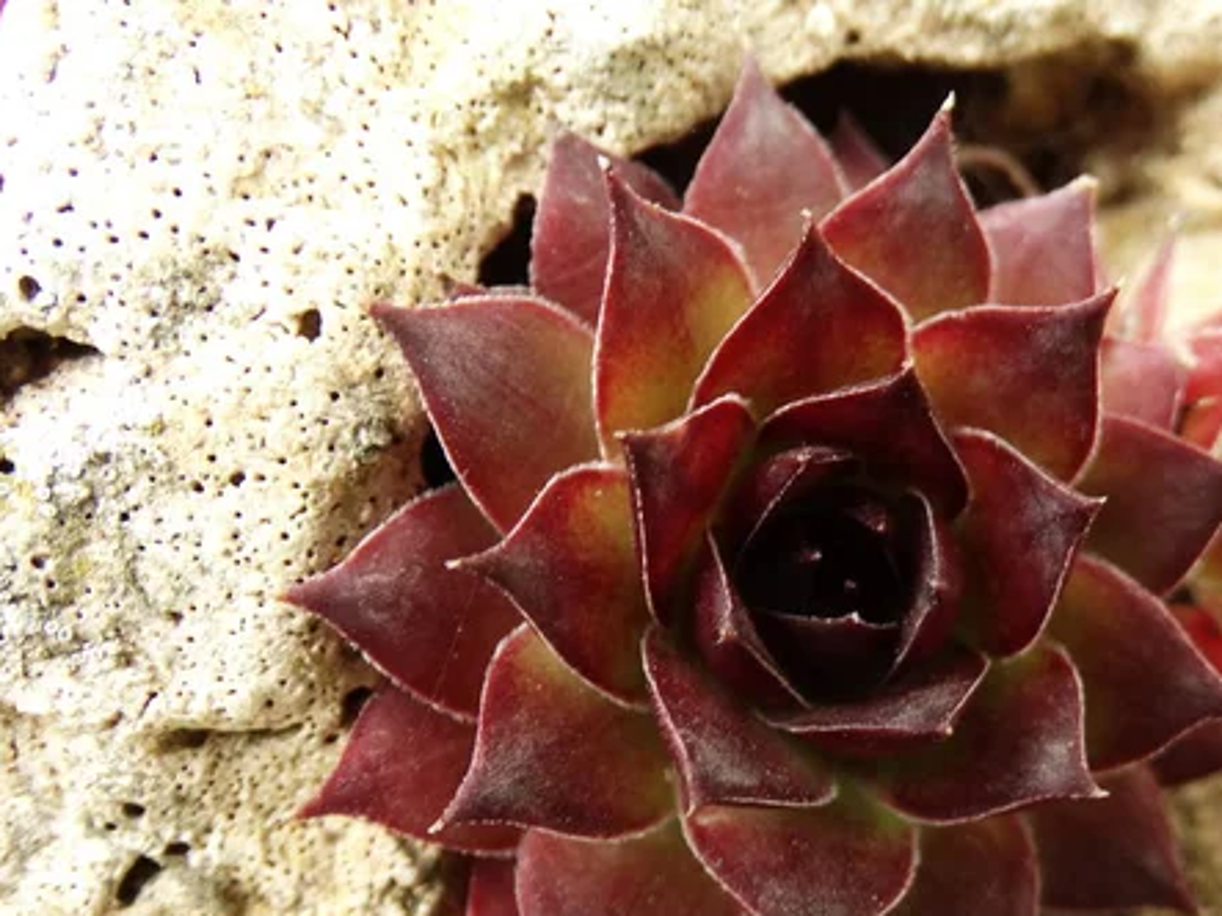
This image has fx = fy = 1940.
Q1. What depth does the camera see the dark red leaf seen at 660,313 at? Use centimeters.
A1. Roughly 15.4 centimetres from the viewpoint.

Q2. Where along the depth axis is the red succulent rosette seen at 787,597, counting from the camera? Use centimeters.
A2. That's 15.7 centimetres.

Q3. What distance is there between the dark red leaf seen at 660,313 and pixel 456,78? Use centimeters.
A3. Roughly 3.3 centimetres.

